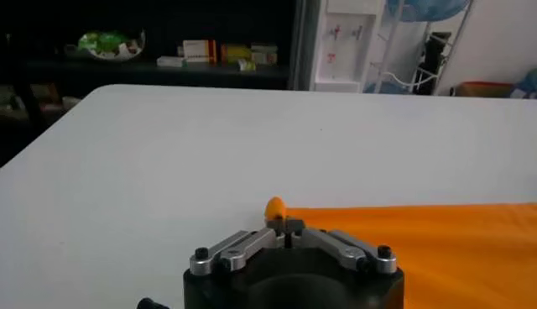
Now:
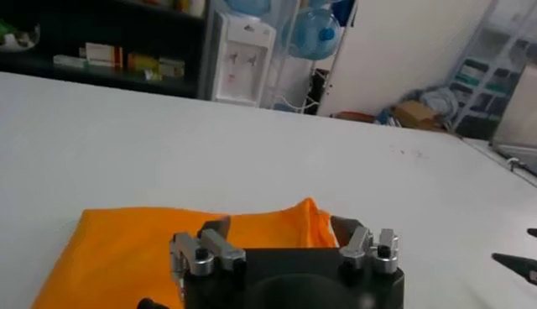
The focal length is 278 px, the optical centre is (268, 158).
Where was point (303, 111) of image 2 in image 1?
[414, 88]
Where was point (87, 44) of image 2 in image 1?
[184, 42]
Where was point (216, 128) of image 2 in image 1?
[374, 134]
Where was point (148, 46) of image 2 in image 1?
[239, 35]
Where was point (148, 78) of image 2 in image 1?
[242, 68]
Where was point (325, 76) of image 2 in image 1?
[446, 40]
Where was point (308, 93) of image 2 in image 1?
[420, 65]
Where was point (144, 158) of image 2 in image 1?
[298, 195]
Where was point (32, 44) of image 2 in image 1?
[139, 49]
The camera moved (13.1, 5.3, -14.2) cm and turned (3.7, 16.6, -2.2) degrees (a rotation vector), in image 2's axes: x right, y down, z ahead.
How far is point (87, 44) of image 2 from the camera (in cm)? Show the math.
In image 1: (184, 42)
Lens distortion: small
Corrected for the turn = (184, 42) rotated by (-3.7, -16.6, 2.2) degrees = (94, 43)
Shift in x = 94 − 87 = 7 px, too small to triangulate
Estimated depth ≈ 146.3 cm
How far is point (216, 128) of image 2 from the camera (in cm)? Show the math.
In image 1: (374, 134)
Lens distortion: small
Corrected for the turn = (374, 134) rotated by (-3.7, -16.6, 2.2) degrees = (289, 155)
Shift in x = 289 − 216 = 73 px
Pixels from centre = 289 − 268 = 21 px
Depth = (focal length × move right − pixels from centre × move ahead) ÷ shift = (278 × 13.1 − 21 × (-14.2)) ÷ 73 = (3641.8 − (-298.2)) ÷ 73 = 3940 ÷ 73 = 54.0 cm
